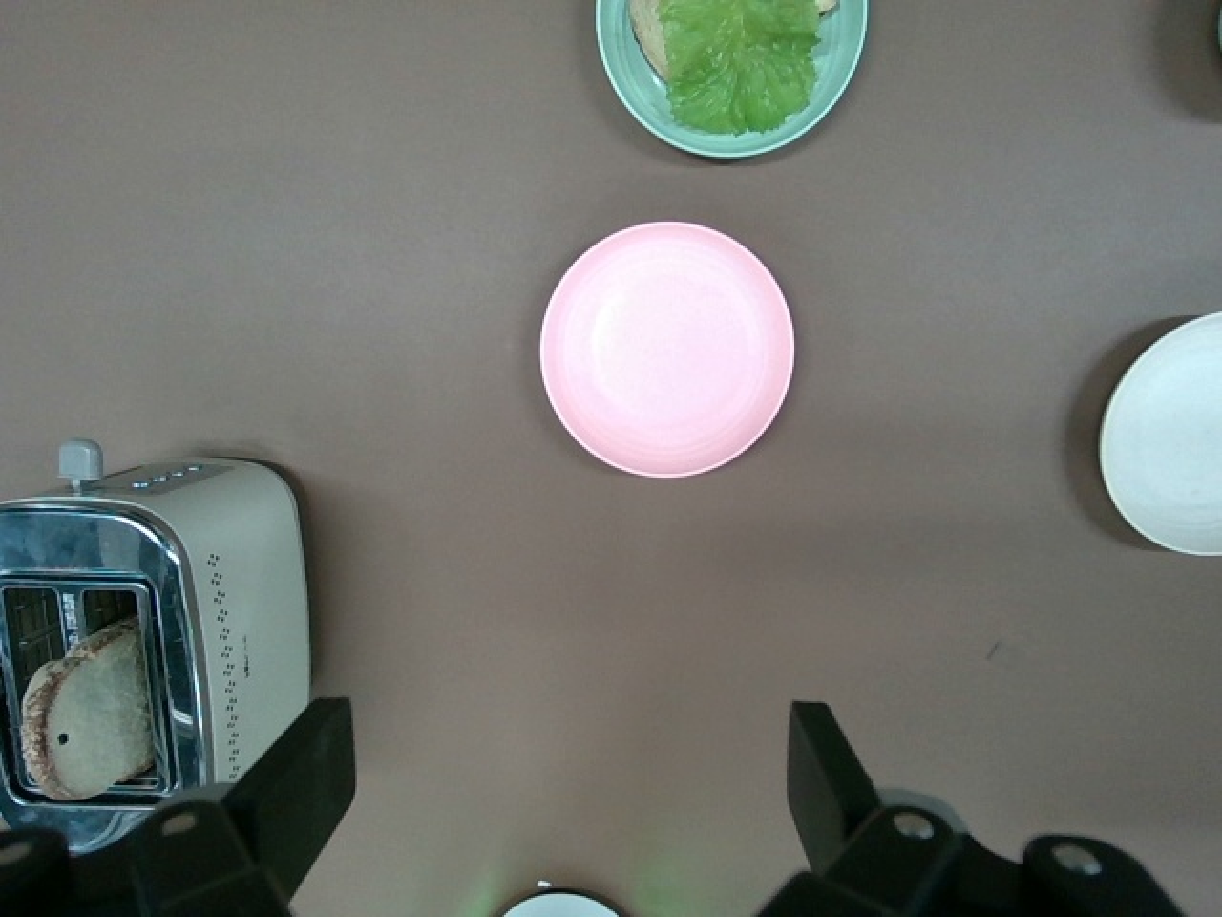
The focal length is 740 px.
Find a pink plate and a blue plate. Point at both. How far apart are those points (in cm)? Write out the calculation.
Pink plate: at (669, 329), depth ≈ 60.3 cm
Blue plate: at (842, 29), depth ≈ 55.2 cm
Difference across the image ≈ 25.2 cm
Depth difference = 60.3 − 55.2 = 5.1 cm
Distance = √(difference across the image² + depth difference²) = √(25.2² + 5.1²) = 25.7 cm
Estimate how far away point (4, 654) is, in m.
0.470
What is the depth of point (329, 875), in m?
0.701
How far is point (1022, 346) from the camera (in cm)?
60.1
